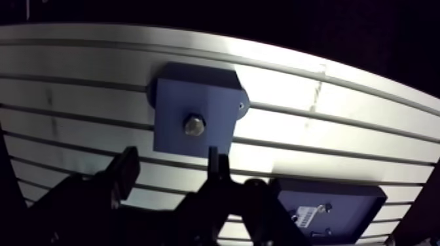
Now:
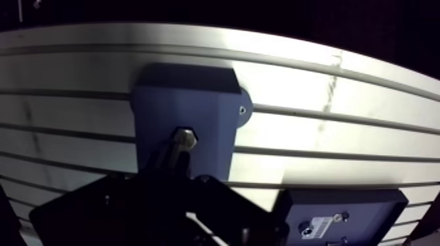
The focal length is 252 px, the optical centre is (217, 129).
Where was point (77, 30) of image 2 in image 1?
[104, 29]
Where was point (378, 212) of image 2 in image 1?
[359, 207]
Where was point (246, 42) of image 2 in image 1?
[247, 50]
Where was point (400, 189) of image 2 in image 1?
[380, 186]
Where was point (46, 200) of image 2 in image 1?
[57, 181]
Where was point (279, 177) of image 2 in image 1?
[270, 167]
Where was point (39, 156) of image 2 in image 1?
[55, 138]
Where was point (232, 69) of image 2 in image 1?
[234, 71]
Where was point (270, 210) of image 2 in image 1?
hidden
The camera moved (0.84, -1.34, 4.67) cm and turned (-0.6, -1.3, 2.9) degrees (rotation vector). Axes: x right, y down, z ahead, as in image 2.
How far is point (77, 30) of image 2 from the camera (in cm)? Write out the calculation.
Same point in image 1: (104, 29)
Lens distortion: too large to triangulate
Depth ≈ 20.3 cm
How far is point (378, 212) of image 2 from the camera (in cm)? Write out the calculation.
Same point in image 1: (359, 207)
Lens distortion: too large to triangulate
Depth ≈ 33.1 cm
